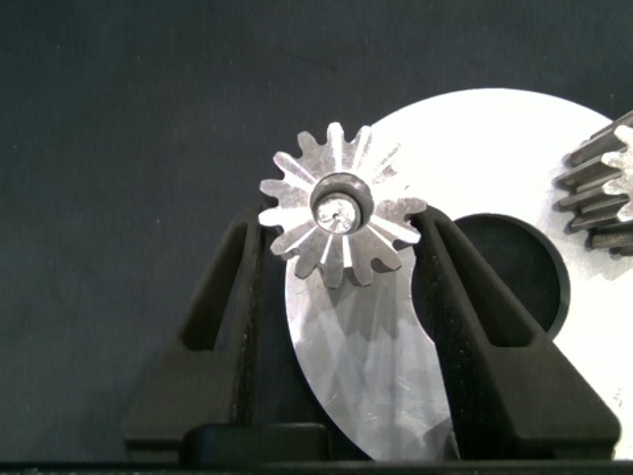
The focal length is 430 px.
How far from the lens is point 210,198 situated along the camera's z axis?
16.6 cm

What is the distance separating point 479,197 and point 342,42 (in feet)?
0.257

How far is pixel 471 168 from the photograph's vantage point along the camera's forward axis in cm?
15.0

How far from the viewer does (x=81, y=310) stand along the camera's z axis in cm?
16.8

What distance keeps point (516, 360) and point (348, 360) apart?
79 mm

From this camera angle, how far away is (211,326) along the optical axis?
0.277ft

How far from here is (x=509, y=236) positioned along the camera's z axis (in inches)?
6.05

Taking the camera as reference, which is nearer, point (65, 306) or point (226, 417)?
point (226, 417)

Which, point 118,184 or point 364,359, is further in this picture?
point 118,184

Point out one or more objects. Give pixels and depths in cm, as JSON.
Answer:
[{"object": "round silver plate", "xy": [491, 145], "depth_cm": 15.0}, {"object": "small metal pin", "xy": [334, 206], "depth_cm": 10.9}]

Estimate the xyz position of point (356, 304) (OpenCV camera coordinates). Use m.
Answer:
(0.014, 0.023, 0.150)

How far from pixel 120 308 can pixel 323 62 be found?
125 mm

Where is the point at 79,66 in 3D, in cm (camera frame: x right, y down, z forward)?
(-10.1, -7.3, 17.7)

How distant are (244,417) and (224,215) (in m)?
0.101

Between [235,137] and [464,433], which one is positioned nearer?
[464,433]

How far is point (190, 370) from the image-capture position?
2.83 inches

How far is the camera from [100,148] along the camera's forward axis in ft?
0.566

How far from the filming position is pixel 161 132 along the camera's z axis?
170 millimetres
